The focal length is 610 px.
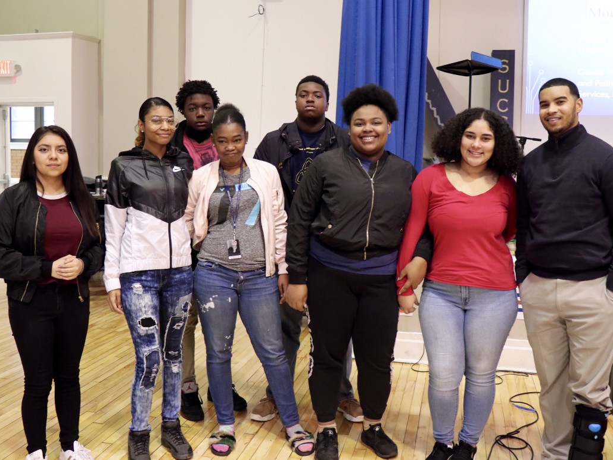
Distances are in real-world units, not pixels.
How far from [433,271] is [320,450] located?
911mm

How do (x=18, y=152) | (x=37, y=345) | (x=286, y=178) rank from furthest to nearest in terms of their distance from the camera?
(x=18, y=152) → (x=286, y=178) → (x=37, y=345)

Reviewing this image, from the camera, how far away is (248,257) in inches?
101

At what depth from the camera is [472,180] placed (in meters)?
2.37

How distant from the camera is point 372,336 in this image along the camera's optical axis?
2.47 m

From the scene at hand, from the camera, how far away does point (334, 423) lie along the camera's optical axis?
8.67ft

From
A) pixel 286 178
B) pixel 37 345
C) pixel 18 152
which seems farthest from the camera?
pixel 18 152

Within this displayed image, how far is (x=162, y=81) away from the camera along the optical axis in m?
6.64

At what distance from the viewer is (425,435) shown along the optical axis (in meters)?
2.83

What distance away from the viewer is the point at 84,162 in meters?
7.53

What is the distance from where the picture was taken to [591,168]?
2.18 meters

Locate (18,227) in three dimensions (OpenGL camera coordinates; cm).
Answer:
(-109, 1, -232)

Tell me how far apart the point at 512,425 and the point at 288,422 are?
43.8 inches

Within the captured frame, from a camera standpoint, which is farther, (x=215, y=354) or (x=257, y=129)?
(x=257, y=129)

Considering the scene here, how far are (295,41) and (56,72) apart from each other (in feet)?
10.9

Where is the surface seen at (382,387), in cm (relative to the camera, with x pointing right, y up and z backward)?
(32, -66, -254)

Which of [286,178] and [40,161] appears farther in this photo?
[286,178]

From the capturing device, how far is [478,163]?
230cm

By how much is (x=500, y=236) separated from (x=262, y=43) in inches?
160

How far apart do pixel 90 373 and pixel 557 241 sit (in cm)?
280

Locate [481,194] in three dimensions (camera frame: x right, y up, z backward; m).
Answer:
(0.68, 0.14, -2.33)

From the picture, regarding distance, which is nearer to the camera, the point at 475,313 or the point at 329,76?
the point at 475,313

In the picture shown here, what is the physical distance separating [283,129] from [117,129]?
4.84 m
